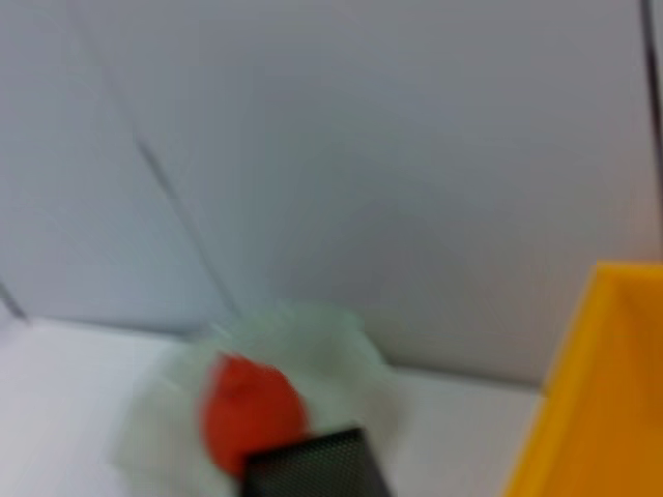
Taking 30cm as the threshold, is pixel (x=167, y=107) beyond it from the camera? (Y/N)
Y
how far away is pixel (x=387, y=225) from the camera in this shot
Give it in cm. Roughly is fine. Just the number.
46
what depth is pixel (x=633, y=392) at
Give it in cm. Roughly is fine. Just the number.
35
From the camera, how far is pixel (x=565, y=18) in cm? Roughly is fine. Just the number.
32
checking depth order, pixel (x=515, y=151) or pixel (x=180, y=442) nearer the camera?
pixel (x=515, y=151)
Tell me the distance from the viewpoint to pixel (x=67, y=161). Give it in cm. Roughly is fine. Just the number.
63
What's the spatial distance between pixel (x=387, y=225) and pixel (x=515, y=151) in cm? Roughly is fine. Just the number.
12
